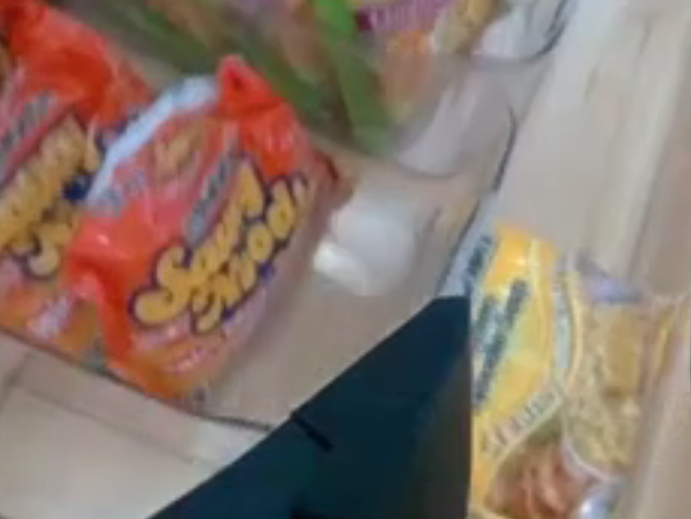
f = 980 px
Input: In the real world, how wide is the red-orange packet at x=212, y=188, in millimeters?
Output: 110 millimeters
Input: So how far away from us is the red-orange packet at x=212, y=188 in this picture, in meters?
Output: Close to 0.352 meters.
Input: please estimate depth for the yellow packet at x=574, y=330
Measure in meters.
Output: Somewhere near 0.425 meters.
